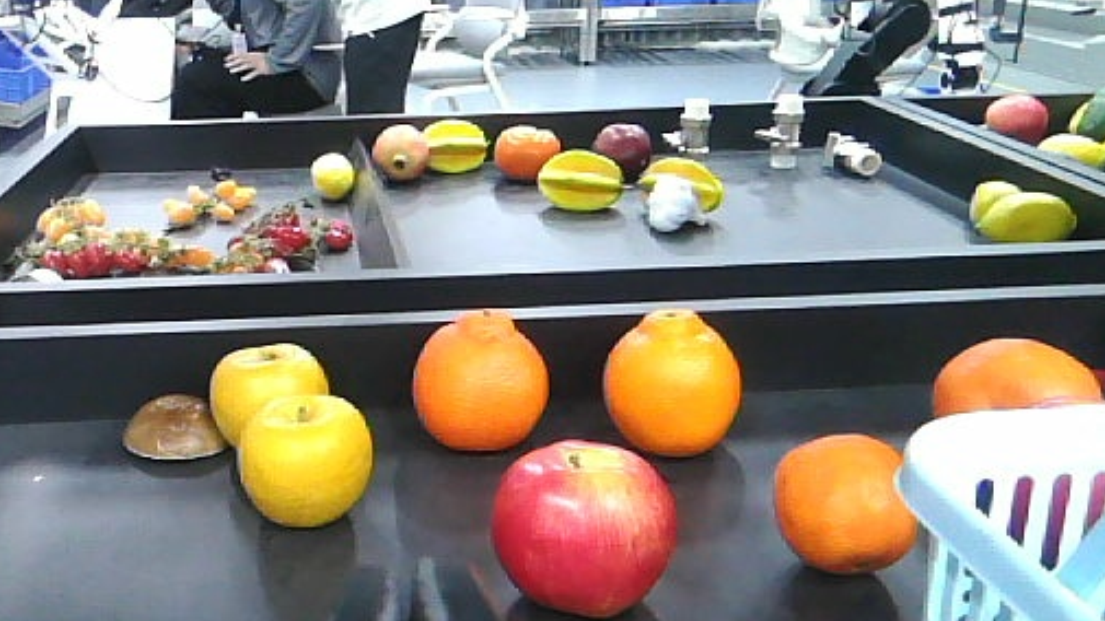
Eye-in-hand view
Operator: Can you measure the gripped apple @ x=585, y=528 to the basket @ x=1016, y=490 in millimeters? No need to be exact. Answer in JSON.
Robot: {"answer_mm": 190}
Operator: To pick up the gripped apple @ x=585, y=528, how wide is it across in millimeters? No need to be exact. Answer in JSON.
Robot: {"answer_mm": 95}
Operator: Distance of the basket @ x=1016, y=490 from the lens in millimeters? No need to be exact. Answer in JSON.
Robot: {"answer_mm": 451}
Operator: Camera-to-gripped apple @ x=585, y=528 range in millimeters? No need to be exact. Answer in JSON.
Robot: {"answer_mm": 547}
